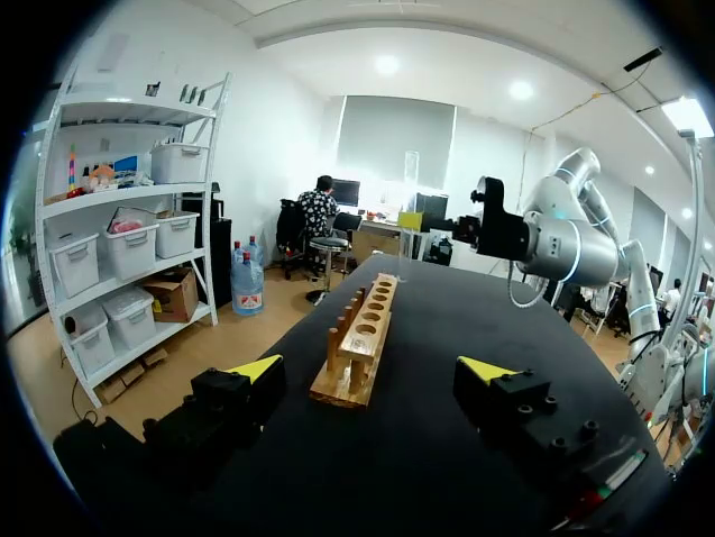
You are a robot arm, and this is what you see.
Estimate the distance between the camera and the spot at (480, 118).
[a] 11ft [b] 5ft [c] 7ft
c
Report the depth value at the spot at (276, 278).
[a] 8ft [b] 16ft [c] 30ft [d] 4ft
a
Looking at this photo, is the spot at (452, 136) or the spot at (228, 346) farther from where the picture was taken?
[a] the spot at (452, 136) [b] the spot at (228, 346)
a
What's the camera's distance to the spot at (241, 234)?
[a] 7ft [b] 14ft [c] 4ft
a
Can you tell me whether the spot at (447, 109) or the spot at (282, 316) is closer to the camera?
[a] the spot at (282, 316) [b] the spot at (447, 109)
a
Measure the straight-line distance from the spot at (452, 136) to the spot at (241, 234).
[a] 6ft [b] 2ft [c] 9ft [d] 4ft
c
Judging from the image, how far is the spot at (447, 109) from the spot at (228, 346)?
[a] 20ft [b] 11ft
b
